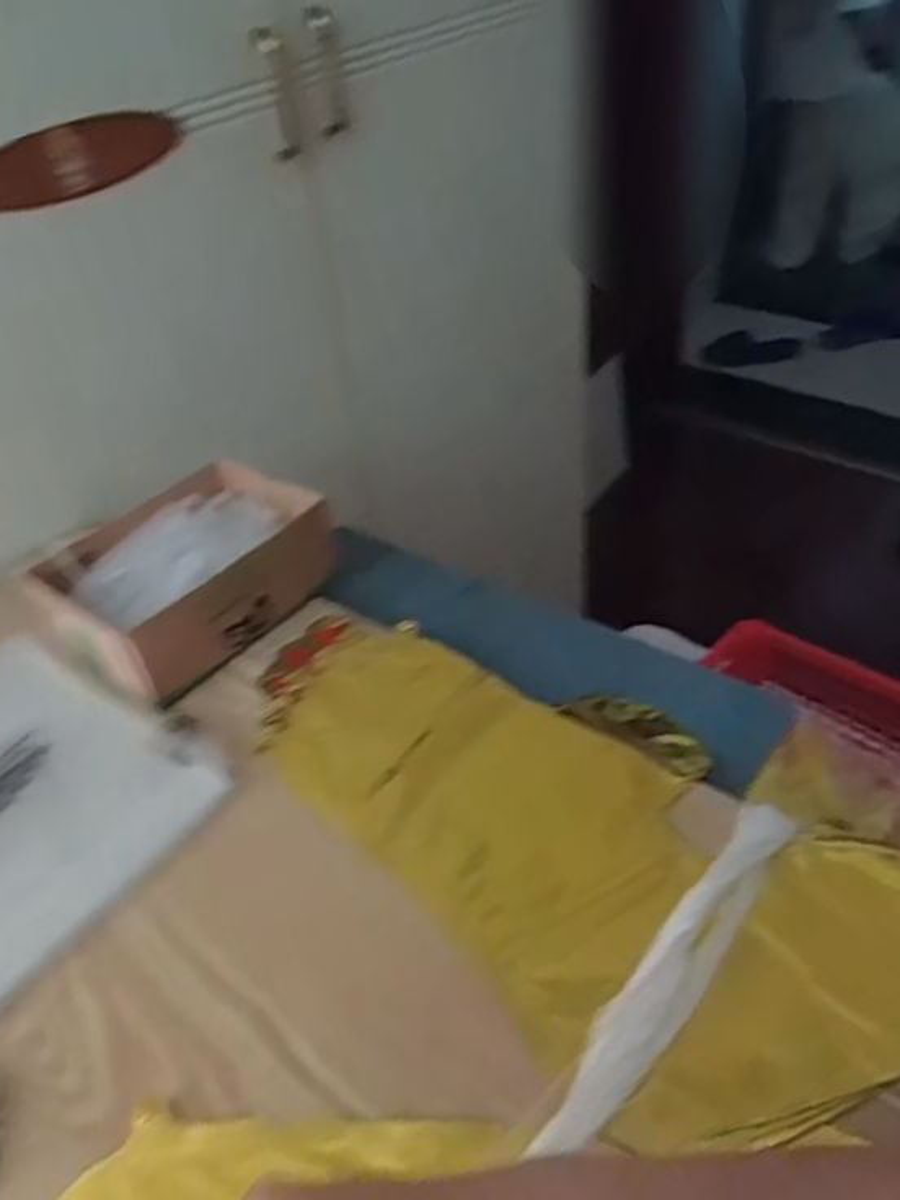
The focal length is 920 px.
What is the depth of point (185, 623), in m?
0.628
